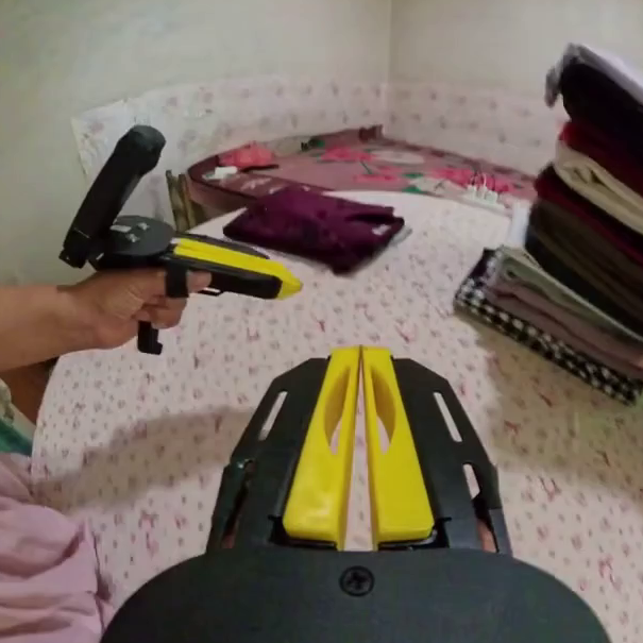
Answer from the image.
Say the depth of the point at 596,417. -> about 0.328 meters
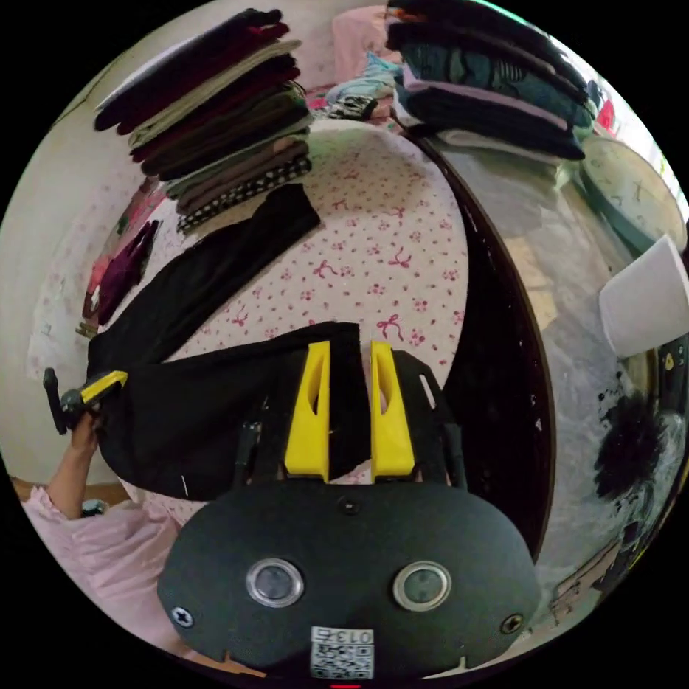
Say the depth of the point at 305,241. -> about 0.314 meters
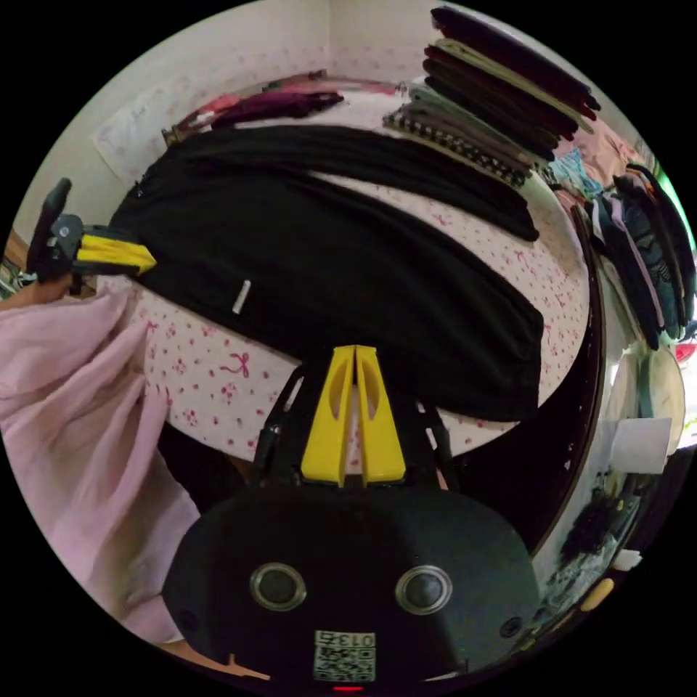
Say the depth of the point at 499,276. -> about 0.208 meters
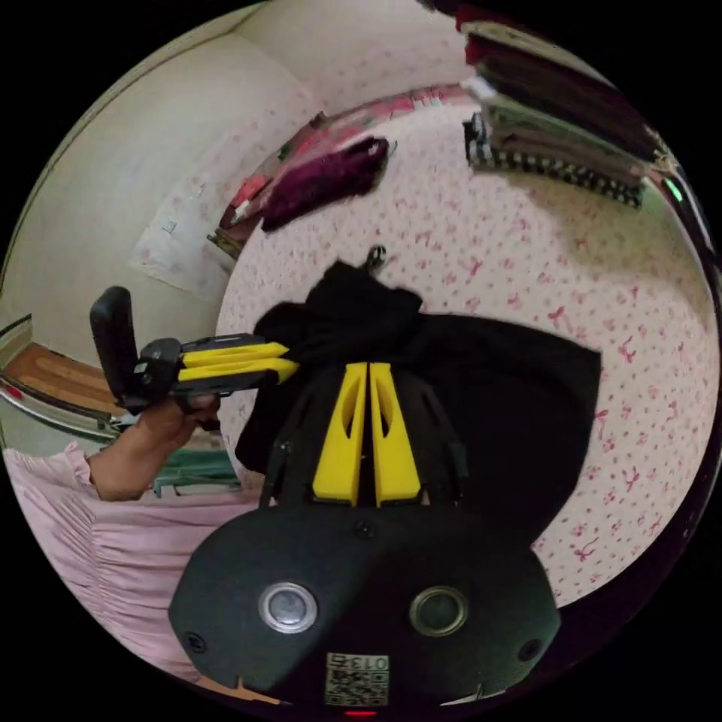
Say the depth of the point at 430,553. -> about 0.039 meters
